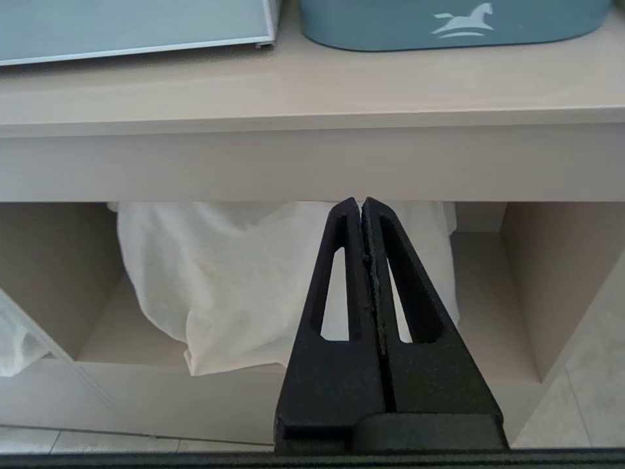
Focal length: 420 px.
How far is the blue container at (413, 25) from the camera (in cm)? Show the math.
Physical size ≈ 30.2 cm
Endpoints: (303, 25), (600, 25)
Size in the image = 600 - 303 = 297 px
Depth = focal length * physical size / size in the image = 420 * 30.2 / 297 = 42.7 cm
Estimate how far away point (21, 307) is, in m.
0.66
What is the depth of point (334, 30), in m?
0.43
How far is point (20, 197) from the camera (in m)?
0.46
